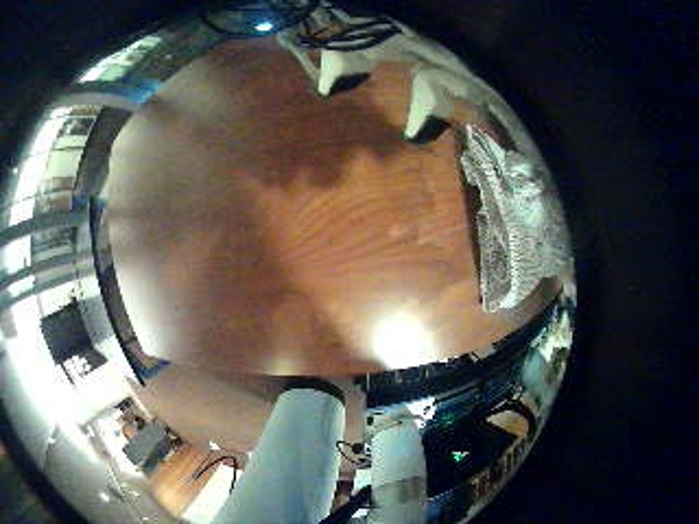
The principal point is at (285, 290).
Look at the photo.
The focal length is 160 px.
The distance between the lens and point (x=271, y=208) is 0.135 m.
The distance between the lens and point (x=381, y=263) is 0.121 m.
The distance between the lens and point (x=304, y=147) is 0.112 m.
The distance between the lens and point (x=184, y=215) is 0.165 m.
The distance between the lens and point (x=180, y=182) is 0.155 m.
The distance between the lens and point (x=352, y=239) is 0.123 m.
